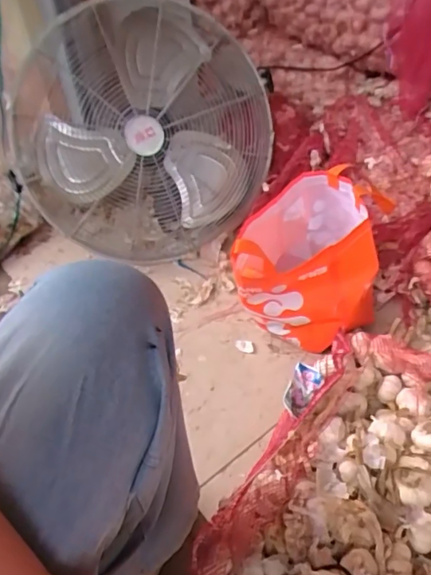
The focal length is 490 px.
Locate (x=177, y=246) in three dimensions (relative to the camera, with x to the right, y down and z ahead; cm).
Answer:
(-9.1, -9.7, 117.0)

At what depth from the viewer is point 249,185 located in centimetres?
108.5

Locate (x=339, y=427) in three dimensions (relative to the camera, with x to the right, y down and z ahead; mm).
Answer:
(175, 197, 694)

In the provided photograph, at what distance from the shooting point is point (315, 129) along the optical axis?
106.3 cm

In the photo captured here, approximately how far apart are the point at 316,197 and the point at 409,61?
36.0 centimetres

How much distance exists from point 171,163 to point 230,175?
0.437ft

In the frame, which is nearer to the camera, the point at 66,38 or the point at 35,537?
the point at 35,537

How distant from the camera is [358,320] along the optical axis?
851mm

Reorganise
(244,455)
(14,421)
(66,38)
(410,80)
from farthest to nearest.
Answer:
(66,38) → (410,80) → (244,455) → (14,421)

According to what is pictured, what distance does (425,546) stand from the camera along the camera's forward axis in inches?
22.79

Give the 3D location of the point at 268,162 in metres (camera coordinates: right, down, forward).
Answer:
(0.118, -0.277, 1.087)

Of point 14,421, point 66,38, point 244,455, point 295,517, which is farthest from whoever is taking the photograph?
point 66,38

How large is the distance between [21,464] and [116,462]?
66mm

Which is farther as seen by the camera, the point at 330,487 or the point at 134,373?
the point at 330,487

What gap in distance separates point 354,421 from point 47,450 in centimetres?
48.6

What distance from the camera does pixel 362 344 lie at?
0.76 meters

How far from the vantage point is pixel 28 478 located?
13.32 inches

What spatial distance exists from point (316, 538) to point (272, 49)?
3.754 feet

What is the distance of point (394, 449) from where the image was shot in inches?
25.11

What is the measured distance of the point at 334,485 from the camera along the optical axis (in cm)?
64.2

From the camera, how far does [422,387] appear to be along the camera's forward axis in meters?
0.72

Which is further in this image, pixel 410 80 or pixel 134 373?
pixel 410 80

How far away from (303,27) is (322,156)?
35.9 cm
